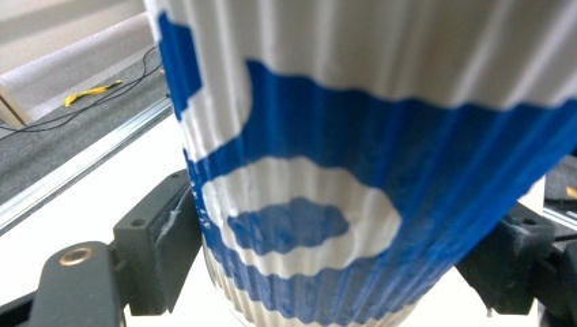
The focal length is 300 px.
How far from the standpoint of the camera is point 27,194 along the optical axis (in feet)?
3.618

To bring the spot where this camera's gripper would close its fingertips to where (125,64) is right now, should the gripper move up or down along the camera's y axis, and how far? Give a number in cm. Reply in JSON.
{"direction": "up", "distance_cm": 58.7}

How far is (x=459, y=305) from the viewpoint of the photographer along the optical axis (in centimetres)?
35.2

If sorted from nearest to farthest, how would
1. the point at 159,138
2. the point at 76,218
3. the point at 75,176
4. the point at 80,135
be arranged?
1. the point at 76,218
2. the point at 159,138
3. the point at 75,176
4. the point at 80,135

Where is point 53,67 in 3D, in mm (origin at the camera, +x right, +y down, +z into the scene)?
(-1255, -513, 1561)

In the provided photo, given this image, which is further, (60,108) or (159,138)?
(60,108)

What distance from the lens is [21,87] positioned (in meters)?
1.466

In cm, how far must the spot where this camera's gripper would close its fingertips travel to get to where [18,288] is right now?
40.7

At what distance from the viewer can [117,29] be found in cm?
175.1

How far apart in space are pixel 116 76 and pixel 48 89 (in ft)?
1.055

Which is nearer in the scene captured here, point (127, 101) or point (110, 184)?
point (110, 184)

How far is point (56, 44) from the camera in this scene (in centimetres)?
138.1

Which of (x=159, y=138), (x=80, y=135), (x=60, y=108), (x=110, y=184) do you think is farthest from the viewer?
(x=60, y=108)

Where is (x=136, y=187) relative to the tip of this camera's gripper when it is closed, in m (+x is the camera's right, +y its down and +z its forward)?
(-0.231, 0.027, 0.313)

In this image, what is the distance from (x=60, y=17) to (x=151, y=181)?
140.9 centimetres

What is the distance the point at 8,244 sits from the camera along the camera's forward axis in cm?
36.2

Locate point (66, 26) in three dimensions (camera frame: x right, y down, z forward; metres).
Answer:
(-1.044, -0.641, 1.370)

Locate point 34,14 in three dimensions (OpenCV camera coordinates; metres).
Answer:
(-1.085, -0.636, 1.253)

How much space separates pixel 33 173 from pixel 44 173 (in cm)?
3.9

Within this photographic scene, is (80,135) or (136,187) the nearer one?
(136,187)

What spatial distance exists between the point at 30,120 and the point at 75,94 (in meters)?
0.231

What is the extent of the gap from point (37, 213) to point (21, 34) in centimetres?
133.5

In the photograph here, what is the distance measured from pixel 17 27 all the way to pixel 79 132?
478 millimetres

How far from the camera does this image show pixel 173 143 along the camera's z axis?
486 mm

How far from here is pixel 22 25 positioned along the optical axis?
1.242m

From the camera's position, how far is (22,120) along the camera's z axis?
4.401 feet
